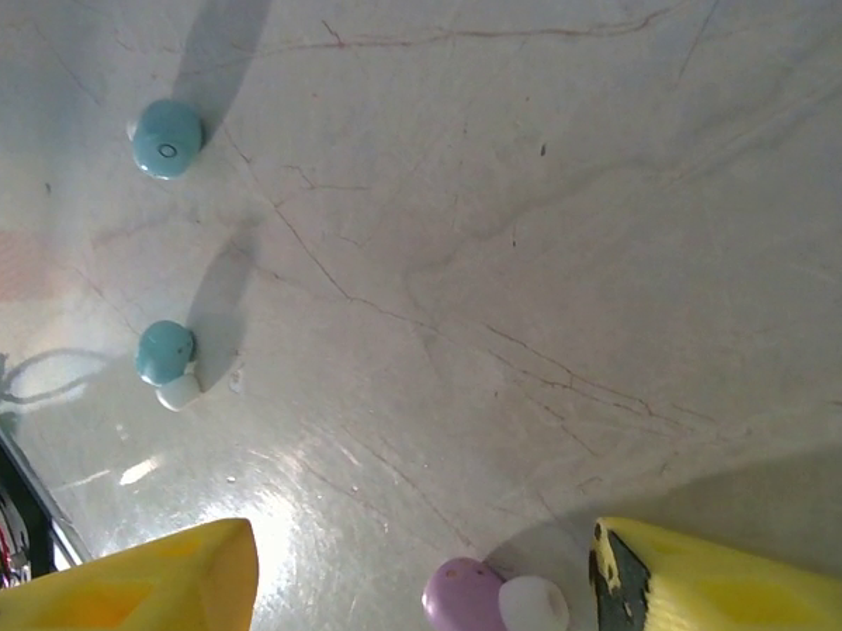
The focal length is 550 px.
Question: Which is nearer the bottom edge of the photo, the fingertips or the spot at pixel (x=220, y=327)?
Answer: the fingertips

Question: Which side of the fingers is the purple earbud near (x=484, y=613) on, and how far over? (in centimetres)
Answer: right by 1.1

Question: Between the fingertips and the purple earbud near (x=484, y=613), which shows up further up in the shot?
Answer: the fingertips

